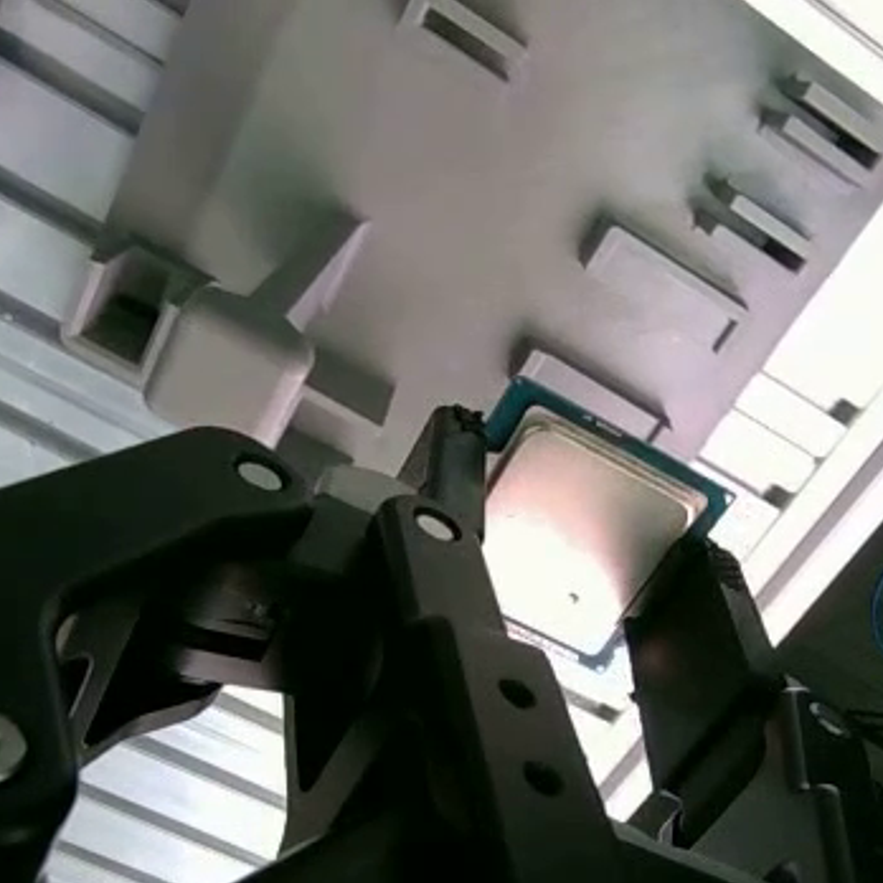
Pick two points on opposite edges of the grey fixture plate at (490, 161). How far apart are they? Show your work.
Physical size ≈ 24.9 cm
Opposite edges: (112, 227), (861, 227)
Size in the image = 861 - 112 = 749 px
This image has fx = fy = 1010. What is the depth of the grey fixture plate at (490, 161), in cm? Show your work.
Depth = focal length × physical size / size in the image = 1010 × 24.9 / 749 = 33.6 cm
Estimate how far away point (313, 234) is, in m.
0.334
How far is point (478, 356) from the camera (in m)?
0.354
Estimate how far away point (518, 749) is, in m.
0.083
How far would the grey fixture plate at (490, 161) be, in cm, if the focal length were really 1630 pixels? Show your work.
Depth = focal length × physical size / size in the image = 1630 × 24.9 / 749 = 54.2 cm
